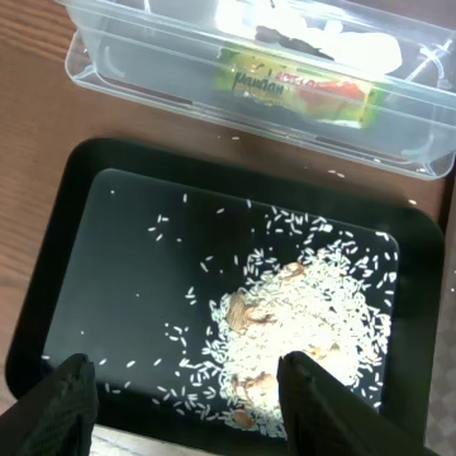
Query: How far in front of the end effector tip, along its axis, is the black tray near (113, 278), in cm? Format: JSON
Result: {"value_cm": 19.2}
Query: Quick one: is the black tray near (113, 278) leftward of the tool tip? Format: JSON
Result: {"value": true}
